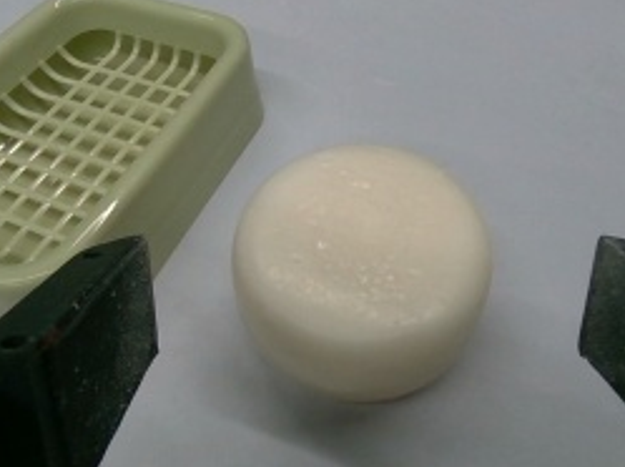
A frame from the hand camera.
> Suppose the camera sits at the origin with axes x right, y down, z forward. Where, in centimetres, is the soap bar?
(0.9, 0.6, 12.7)
